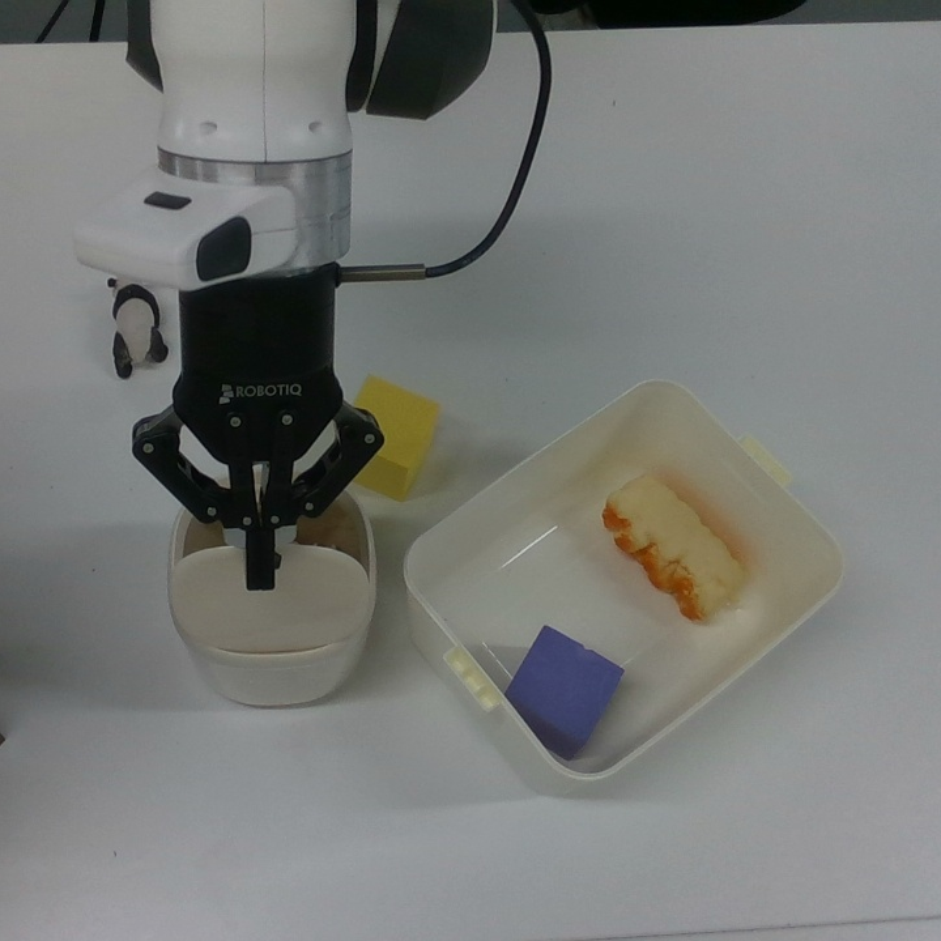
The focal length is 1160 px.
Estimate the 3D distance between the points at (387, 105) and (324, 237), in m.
0.119
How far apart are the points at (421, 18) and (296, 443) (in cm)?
21.2
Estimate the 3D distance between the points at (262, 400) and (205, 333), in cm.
5.0
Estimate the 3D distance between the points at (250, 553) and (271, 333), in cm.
13.0
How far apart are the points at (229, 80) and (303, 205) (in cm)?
6.0
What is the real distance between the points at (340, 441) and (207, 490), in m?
0.075
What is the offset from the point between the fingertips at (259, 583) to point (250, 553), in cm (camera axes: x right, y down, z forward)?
-0.3, -1.8, -2.1
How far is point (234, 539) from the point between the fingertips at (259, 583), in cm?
3.5
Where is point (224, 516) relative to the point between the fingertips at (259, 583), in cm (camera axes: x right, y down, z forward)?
-1.6, -3.7, -2.8
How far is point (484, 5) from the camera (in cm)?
56.8
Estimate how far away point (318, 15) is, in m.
0.474
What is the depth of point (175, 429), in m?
0.575
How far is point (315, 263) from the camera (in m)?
0.539
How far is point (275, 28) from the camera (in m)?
0.468
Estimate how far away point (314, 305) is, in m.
0.535
